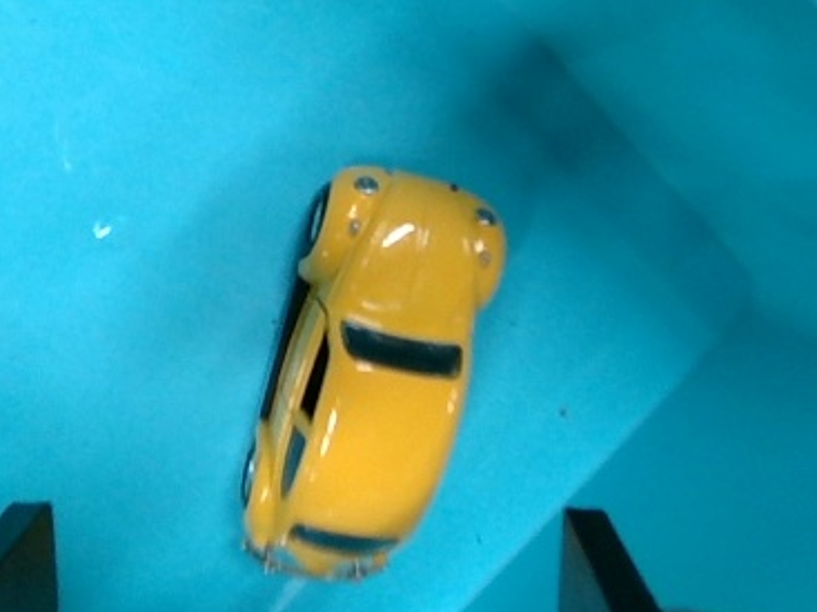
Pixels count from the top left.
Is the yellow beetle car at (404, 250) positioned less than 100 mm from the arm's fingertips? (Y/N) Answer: Y
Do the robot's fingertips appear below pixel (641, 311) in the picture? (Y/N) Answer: Y
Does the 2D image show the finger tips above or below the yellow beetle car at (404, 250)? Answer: below
